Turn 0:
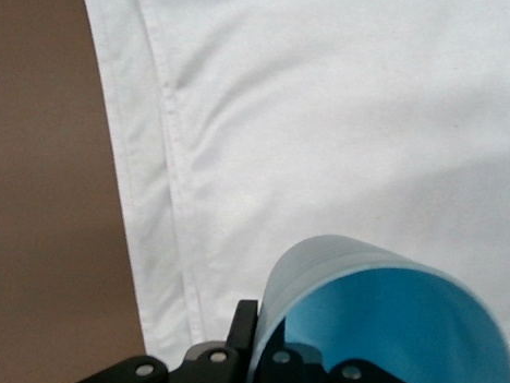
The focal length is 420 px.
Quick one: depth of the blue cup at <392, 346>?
18.1cm

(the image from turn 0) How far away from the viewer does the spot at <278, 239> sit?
36.2cm

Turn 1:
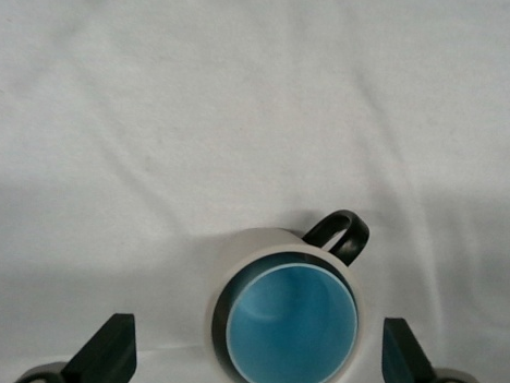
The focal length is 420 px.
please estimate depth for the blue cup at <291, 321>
28.8cm

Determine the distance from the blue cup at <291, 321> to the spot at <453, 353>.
15.0cm

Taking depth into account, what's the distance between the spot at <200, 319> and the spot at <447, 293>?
19.4cm

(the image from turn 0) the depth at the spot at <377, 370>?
11.1cm

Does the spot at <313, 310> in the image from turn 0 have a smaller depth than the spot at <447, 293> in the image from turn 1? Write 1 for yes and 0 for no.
1

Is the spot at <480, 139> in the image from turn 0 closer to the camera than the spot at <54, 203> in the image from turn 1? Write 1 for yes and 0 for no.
0

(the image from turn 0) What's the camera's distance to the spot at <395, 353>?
17.9cm

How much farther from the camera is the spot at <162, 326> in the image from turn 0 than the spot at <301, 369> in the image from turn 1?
12.9cm

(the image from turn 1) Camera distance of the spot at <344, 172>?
31.0cm

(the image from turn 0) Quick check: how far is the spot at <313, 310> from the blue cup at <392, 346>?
3.8cm

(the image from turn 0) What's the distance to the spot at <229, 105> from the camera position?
34.4cm

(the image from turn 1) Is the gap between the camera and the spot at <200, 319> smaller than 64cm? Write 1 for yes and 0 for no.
1

